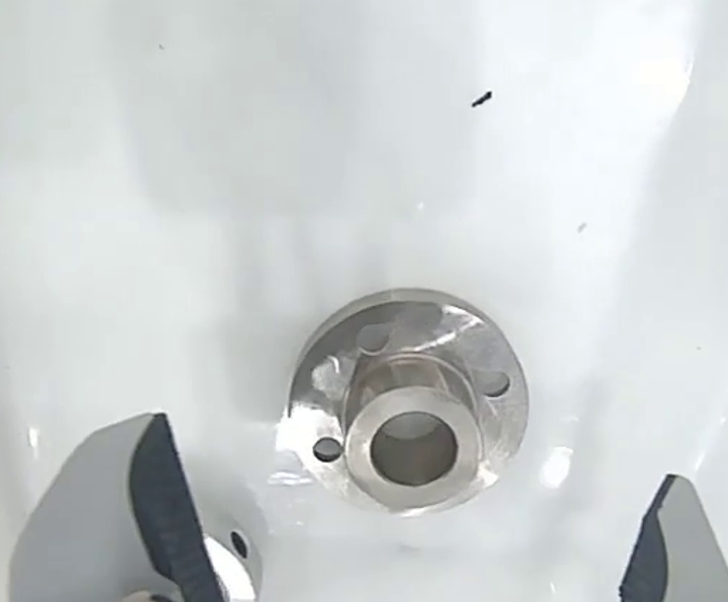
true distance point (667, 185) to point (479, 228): 4 centimeters.
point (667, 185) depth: 15 centimeters.
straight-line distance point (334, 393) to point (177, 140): 6 centimeters.
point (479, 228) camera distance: 15 centimeters.
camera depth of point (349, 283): 15 centimeters.
